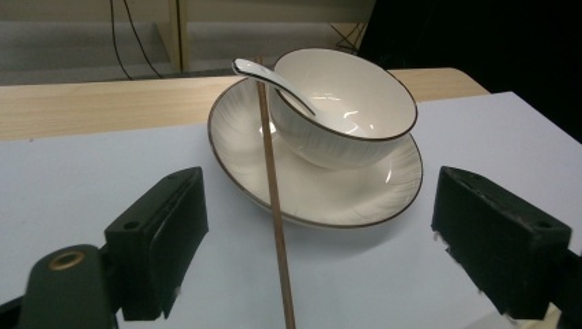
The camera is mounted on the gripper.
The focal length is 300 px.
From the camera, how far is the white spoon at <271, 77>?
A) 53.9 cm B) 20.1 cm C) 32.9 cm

B)

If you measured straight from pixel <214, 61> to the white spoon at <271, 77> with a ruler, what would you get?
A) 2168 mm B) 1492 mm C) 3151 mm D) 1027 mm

B)

